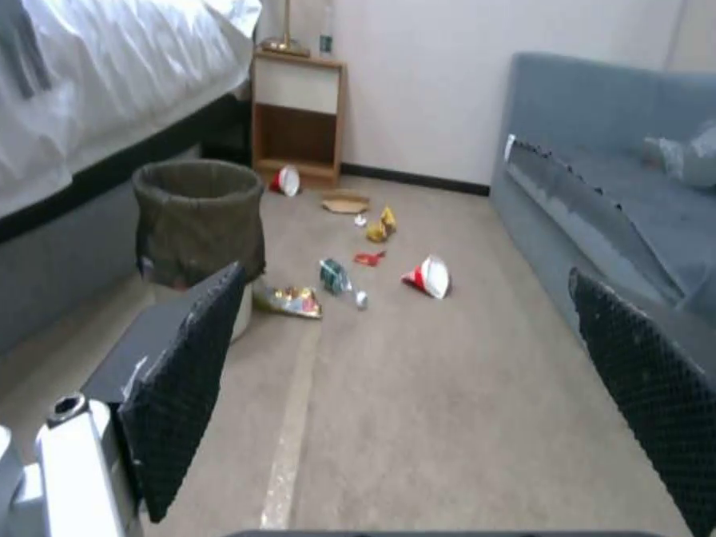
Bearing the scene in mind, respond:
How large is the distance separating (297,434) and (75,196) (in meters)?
0.596

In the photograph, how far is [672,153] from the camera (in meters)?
1.260

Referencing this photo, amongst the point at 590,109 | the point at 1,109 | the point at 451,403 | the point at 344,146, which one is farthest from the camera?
the point at 344,146

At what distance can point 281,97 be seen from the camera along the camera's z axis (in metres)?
1.645

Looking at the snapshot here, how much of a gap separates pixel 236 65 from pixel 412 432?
1.201 meters

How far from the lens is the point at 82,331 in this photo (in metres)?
0.808

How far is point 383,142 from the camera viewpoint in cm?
200.0

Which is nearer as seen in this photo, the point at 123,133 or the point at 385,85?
the point at 123,133

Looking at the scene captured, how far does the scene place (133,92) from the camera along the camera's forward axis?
86.9 cm

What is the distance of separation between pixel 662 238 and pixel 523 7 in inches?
53.68

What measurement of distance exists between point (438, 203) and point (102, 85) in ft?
4.586

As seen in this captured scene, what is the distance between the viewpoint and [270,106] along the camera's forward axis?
71.87 inches

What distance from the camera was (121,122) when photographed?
0.848 metres

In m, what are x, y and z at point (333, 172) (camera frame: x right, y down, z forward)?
(-0.110, -0.326, 1.766)

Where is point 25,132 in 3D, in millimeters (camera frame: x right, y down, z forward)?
(-521, -160, 607)

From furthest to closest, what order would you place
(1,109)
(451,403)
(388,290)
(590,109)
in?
(590,109)
(388,290)
(451,403)
(1,109)

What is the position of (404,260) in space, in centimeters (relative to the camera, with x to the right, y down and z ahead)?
(15.5, -2.0, 129.1)

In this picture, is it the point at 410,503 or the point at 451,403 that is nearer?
the point at 410,503

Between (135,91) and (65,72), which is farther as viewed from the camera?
(135,91)

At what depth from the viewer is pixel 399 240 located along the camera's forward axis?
1.426 metres

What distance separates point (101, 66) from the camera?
2.516 feet

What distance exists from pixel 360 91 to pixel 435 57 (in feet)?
1.238

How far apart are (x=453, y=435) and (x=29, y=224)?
0.837 meters
